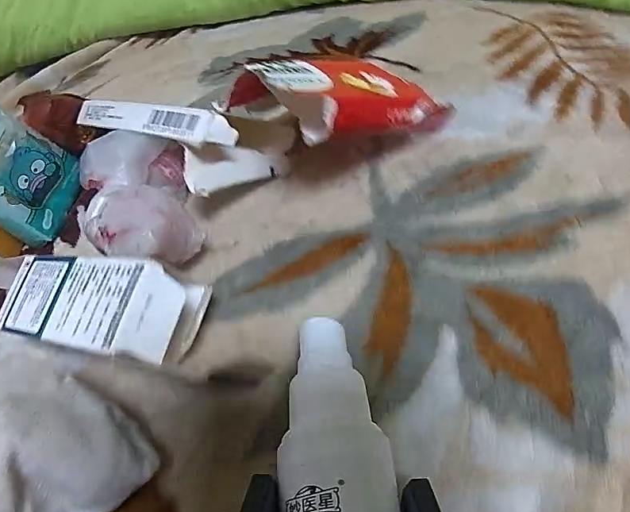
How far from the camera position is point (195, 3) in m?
0.378

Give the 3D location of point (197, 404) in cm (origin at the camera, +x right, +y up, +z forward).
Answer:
(-3.9, -4.8, 15.3)

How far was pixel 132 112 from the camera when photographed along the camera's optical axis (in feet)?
0.702

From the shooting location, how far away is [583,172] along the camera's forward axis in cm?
17.7

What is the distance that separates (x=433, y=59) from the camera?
0.859ft

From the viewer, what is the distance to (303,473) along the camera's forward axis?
106 mm

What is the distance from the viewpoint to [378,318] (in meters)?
0.158

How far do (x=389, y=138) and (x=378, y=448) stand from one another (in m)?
0.143

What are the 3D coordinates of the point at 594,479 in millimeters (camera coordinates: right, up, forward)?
(75, -55, 103)

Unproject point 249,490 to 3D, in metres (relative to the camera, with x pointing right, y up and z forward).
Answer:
(-0.016, -0.053, 0.102)

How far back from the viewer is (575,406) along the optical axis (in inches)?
4.68

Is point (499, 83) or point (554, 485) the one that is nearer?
point (554, 485)

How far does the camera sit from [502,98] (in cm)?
22.3

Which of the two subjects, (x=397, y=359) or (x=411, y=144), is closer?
(x=397, y=359)

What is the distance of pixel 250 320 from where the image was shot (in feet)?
0.561

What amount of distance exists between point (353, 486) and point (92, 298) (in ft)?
0.351

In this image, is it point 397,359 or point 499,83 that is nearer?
point 397,359

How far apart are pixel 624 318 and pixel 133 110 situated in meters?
0.218

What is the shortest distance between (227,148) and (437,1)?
0.228 metres

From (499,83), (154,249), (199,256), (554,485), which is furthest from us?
(499,83)

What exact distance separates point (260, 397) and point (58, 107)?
0.196 meters

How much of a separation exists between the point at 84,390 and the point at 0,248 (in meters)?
0.151

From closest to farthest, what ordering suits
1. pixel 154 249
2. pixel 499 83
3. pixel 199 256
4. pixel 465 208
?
1. pixel 154 249
2. pixel 465 208
3. pixel 199 256
4. pixel 499 83
